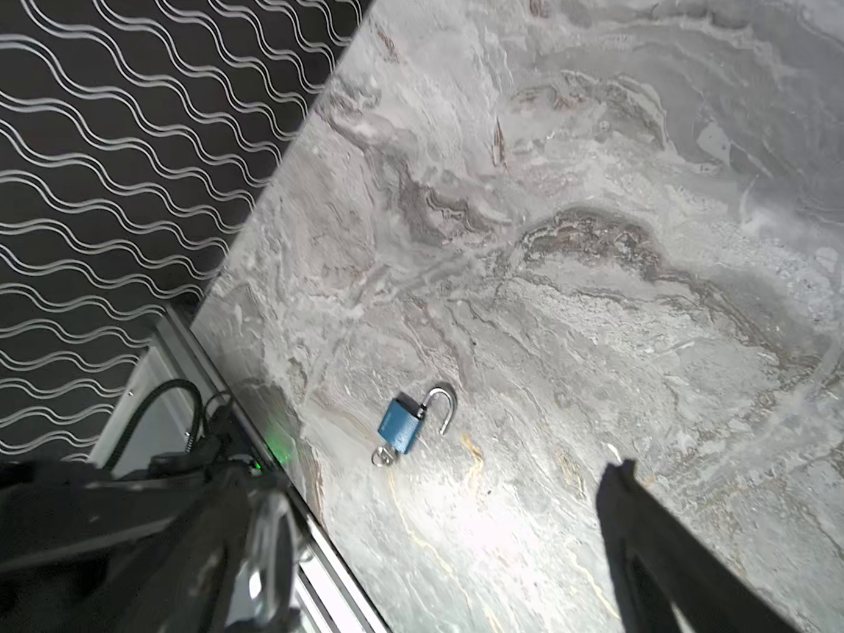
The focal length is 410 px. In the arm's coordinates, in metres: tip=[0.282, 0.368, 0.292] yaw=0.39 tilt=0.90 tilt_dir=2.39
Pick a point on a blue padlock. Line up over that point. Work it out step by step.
Blue padlock: at (402, 424)
Spot straight below the gripper: (581, 429)
Error right in the image ≈ -0.161 m
Error up in the image ≈ 0.002 m
Image right, in the arm's axes = (cos(yaw), sin(yaw)) = (cos(0.39), sin(0.39)) = (0.925, 0.380)
Image up, in the arm's axes = (-sin(yaw), cos(yaw)) = (-0.380, 0.925)
Move = error right * image right + error up * image up = -0.161 * (0.925, 0.380) + 0.002 * (-0.380, 0.925) = (-0.150, -0.059) m
Target = tip + move = (0.282, 0.368) + (-0.150, -0.059) = (0.132, 0.309) m
Length of the move = sqrt((-0.150)^2 + (-0.059)^2) = 0.161 m
Lined up before the move (within 0.02 m)? 0.161 >= 0.02, so no
